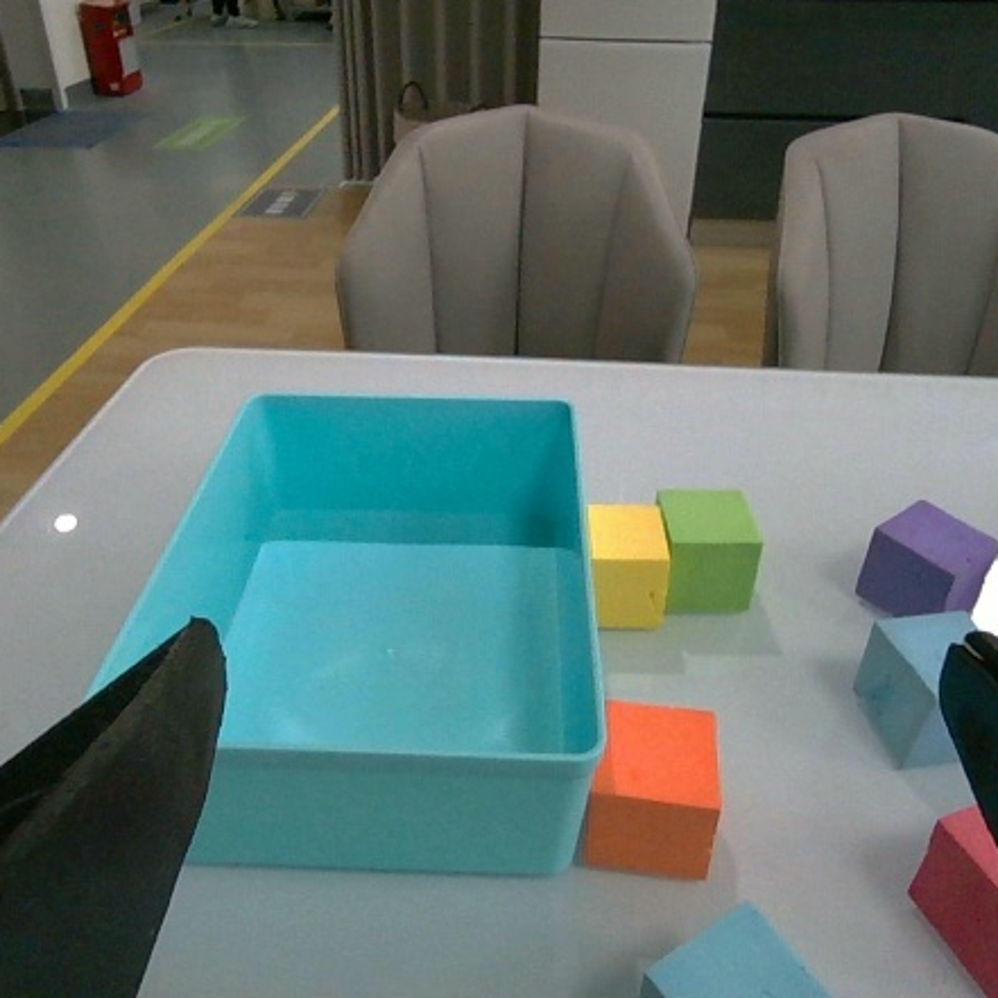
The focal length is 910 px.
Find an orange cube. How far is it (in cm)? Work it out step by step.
Pixel: (655, 806)
Endpoints: (646, 871), (667, 708)
Apparent size = sqrt((667 - 646)^2 + (871 - 708)^2) = 164 px
Actual size: about 7.9 cm
Distance from the camera = focal length * actual size / apparent size = 910 * 7.9 / 164 = 43.8 cm
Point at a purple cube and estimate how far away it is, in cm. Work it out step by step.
Pixel: (926, 566)
Endpoints: (872, 539), (978, 592)
Apparent size = sqrt((978 - 872)^2 + (592 - 539)^2) = 119 px
Actual size: about 7.4 cm
Distance from the camera = focal length * actual size / apparent size = 910 * 7.4 / 119 = 56.6 cm
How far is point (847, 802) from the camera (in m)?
0.483
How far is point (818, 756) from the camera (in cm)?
51.0
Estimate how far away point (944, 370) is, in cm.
113.6
